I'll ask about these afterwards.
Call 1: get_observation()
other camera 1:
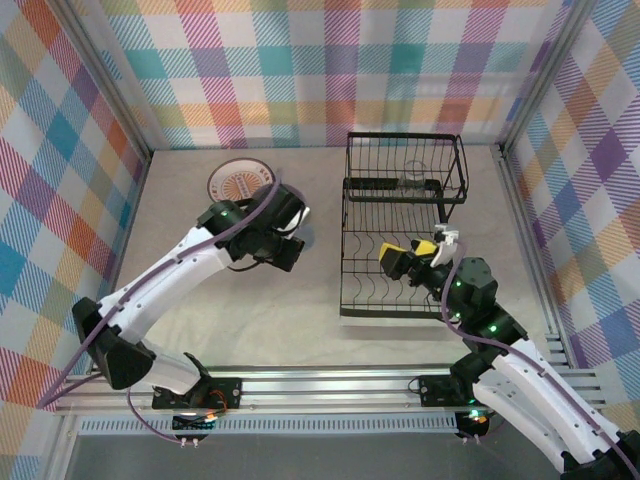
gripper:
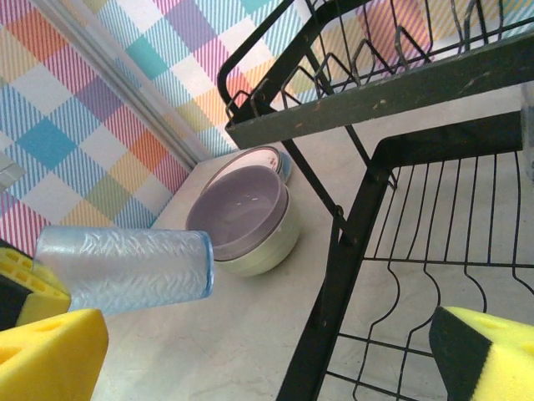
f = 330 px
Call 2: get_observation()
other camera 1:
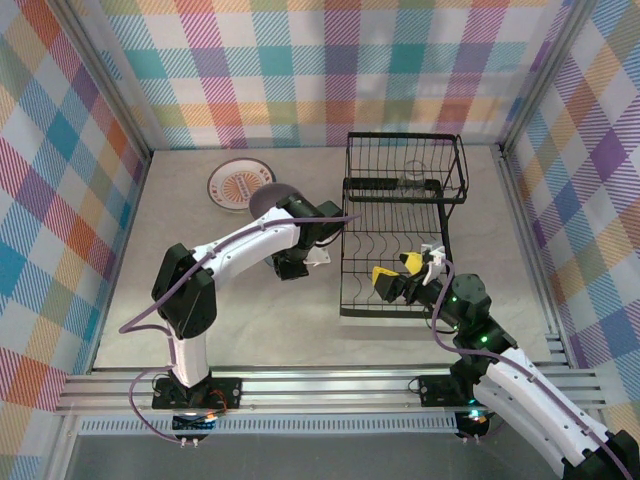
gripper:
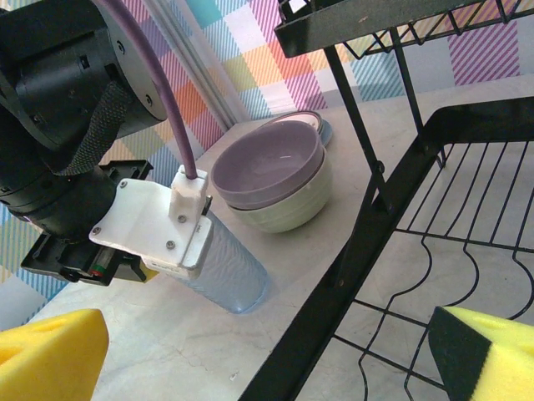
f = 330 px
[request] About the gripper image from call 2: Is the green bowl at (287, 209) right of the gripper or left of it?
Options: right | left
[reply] right
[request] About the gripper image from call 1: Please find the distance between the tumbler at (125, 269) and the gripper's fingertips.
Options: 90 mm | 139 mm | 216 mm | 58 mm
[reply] 216 mm
